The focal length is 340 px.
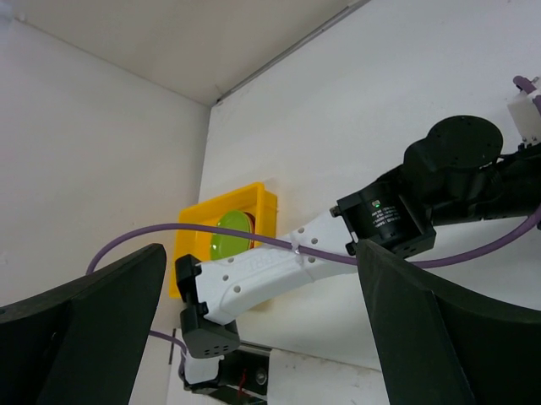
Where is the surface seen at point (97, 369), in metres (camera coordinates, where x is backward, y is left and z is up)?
(-0.092, 0.048, -0.046)

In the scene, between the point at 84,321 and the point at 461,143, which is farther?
the point at 461,143

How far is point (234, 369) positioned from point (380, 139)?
0.54m

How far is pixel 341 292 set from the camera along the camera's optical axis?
56.5cm

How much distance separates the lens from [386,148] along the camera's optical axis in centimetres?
56.6

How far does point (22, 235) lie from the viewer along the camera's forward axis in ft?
2.46

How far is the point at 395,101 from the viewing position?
575 millimetres

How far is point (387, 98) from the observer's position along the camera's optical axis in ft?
1.93

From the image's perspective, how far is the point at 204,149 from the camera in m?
1.11

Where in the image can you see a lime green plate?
(227, 240)

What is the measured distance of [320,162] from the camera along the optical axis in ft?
2.21

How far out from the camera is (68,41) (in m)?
0.90

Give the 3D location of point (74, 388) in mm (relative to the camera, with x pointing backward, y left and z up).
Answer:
(-81, 49, -45)

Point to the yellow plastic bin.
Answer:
[258,202]

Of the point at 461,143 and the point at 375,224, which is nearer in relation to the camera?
the point at 461,143

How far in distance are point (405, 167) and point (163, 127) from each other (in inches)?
35.04

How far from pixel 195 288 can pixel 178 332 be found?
638 millimetres

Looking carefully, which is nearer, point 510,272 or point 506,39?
point 510,272

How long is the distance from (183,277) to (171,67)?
0.80 meters
